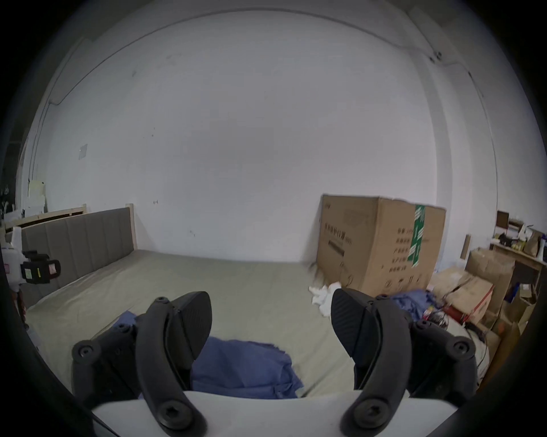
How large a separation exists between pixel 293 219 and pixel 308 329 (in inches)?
28.94

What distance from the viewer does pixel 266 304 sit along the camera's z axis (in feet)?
2.103

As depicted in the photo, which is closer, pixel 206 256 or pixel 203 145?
pixel 203 145

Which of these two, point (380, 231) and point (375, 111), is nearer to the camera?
point (380, 231)

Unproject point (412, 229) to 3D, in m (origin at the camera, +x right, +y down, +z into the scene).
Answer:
(0.581, 0.043, 0.515)

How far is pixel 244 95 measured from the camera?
3.120ft

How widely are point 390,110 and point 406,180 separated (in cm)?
65.6

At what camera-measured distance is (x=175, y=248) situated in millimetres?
1098

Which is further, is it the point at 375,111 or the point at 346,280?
the point at 375,111

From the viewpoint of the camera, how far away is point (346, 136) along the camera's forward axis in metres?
1.030

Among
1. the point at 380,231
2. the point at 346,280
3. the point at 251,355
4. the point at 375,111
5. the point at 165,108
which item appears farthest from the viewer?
the point at 375,111

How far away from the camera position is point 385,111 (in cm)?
99.1

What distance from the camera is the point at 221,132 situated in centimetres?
99.1

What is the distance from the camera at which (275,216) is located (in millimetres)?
1102

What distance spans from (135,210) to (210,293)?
3.355 feet

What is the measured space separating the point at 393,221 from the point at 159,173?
146.1 centimetres

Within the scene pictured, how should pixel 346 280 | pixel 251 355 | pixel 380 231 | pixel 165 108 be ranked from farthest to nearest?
pixel 165 108 → pixel 346 280 → pixel 380 231 → pixel 251 355

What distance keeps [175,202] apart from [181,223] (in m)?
0.167

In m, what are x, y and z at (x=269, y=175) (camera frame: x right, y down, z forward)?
(-0.030, -0.294, 1.057)

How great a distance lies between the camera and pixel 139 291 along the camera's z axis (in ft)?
1.799

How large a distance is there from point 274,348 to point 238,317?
19.7 centimetres

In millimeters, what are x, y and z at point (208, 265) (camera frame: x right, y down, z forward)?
(-425, 303, 980)

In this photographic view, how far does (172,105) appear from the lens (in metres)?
0.920
